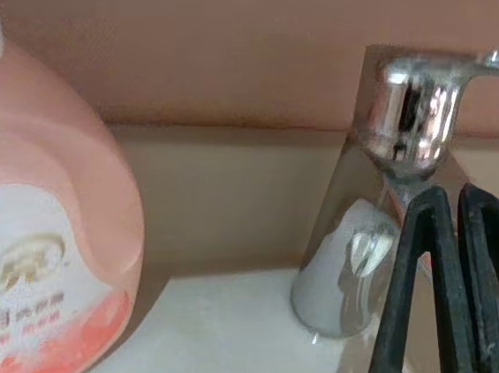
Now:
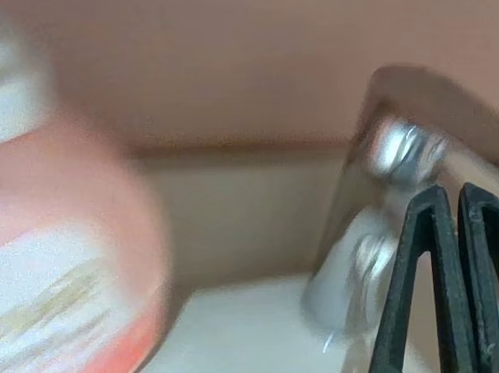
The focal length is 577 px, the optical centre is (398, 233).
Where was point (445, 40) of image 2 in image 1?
[459, 24]
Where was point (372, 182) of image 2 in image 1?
[369, 169]
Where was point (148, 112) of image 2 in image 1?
[135, 76]
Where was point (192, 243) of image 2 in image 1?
[176, 225]
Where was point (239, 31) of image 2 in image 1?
out of view
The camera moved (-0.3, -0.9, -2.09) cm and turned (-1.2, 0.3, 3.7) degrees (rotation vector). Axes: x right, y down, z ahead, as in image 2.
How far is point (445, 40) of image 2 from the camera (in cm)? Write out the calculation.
In image 1: (459, 24)
Lens distortion: small
With the camera's turn undone = (459, 24) rotated by (1.2, -0.3, -3.7) degrees = (442, 7)
Disparity in y = 7 - 40 = -33 px
Pixels from centre = 7 - 233 = -226 px
Depth = (focal length × move down - pixels from centre × move ahead) / disparity = (577 × (-0.9) - (-226) × (-2.09)) / (-33) = (-519.3 - 472.34) / (-33) = -991.64 / (-33) = 30.0 cm
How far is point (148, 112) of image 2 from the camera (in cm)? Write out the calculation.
In image 1: (135, 76)
Lens distortion: small
With the camera's turn undone = (135, 76) rotated by (1.2, -0.3, -3.7) degrees = (120, 80)
Disparity in y = 80 - 112 = -32 px
Pixels from centre = 80 - 233 = -153 px
Depth = (focal length × move down - pixels from centre × move ahead) / disparity = (577 × (-0.9) - (-153) × (-2.09)) / (-32) = (-519.3 - 319.77) / (-32) = -839.07 / (-32) = 26.2 cm
